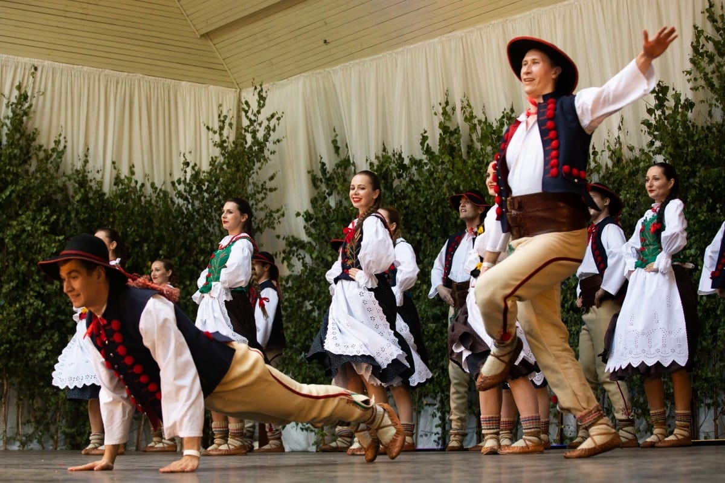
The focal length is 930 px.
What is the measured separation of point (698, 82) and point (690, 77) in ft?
0.21

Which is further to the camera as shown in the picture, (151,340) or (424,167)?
(424,167)

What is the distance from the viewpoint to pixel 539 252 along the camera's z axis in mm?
3479

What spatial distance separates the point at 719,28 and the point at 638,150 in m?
1.00

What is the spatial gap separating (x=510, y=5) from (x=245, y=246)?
10.9 ft

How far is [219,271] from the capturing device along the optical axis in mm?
6289

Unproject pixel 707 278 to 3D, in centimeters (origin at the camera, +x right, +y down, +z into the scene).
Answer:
(210, 23, 569)

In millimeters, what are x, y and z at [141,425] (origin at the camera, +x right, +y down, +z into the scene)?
(-2038, 1700, 8609)

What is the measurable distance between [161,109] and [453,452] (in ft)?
17.4

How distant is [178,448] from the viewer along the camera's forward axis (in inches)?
336

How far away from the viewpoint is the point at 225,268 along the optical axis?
20.3 feet

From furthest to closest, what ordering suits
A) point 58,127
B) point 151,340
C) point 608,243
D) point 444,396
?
1. point 58,127
2. point 444,396
3. point 608,243
4. point 151,340

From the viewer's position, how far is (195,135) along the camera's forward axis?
31.5 feet

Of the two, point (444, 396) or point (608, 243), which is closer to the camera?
point (608, 243)

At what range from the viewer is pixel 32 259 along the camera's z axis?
26.7 ft

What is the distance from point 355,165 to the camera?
28.7ft

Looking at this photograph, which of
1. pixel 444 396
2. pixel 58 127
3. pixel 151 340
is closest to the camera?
pixel 151 340

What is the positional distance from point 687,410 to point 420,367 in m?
1.72

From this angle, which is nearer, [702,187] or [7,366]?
[702,187]

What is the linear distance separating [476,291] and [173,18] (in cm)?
686

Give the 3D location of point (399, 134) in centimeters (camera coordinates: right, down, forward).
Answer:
(33, -97, 844)

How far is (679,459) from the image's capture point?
11.3 ft

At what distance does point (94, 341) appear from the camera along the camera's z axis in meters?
3.46
